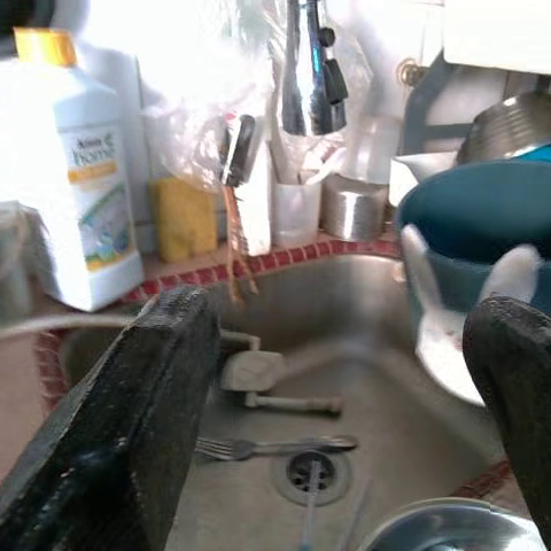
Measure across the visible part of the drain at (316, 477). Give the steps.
True size: about 8.1 cm
Edges: (272, 477), (350, 477)
Size in the image = 350 - 272 = 78 px
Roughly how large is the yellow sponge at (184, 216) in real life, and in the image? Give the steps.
True size: about 8.9 cm
Edges: (180, 179), (189, 256)
Size in the image = sqrt((189 - 180)^2 + (256 - 179)^2) = 78 px
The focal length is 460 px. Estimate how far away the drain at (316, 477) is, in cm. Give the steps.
Distance = focal length * true size / size in the image = 460 * 8.1 / 78 = 47.8 cm
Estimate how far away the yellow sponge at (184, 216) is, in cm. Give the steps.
Distance = focal length * true size / size in the image = 460 * 8.9 / 78 = 52.5 cm
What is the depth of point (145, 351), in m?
0.070
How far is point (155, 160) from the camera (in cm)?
49.0
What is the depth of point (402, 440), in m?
0.522
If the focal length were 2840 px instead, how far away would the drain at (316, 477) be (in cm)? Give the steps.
Distance = focal length * true size / size in the image = 2840 * 8.1 / 78 = 294.9 cm
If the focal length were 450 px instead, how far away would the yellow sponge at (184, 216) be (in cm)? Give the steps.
Distance = focal length * true size / size in the image = 450 * 8.9 / 78 = 51.3 cm
